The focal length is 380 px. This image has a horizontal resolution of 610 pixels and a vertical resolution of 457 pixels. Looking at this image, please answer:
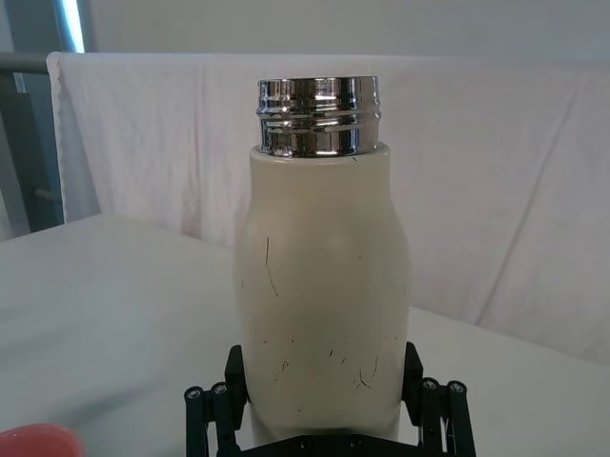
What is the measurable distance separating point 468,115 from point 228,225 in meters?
0.435

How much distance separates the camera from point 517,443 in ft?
1.014

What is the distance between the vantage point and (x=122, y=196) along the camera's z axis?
0.821m

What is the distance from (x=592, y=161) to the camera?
395 millimetres

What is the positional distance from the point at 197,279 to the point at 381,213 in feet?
1.513

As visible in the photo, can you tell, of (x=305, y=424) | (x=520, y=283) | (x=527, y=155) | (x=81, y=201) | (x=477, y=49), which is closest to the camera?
(x=305, y=424)

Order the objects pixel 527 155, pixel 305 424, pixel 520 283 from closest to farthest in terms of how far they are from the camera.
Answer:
pixel 305 424
pixel 527 155
pixel 520 283

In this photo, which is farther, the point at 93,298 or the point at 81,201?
the point at 81,201

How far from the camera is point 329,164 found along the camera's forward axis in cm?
11.2

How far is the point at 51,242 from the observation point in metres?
0.628

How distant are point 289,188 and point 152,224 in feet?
2.488

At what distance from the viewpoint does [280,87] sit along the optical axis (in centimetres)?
11.3

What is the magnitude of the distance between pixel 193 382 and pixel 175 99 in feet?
1.667

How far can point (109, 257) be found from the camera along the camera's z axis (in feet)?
1.937

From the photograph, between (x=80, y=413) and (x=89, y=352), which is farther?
(x=89, y=352)

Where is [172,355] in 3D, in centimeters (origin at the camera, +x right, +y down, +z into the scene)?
(-14.1, 12.6, 38.7)

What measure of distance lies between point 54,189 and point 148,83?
1.918 feet

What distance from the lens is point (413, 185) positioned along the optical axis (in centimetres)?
49.7

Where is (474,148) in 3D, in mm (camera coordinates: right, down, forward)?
(199, -104, 448)

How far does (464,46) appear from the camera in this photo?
1.995 ft

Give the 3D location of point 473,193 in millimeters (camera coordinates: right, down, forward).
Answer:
(204, -51, 463)

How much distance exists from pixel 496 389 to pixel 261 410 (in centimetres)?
30.9
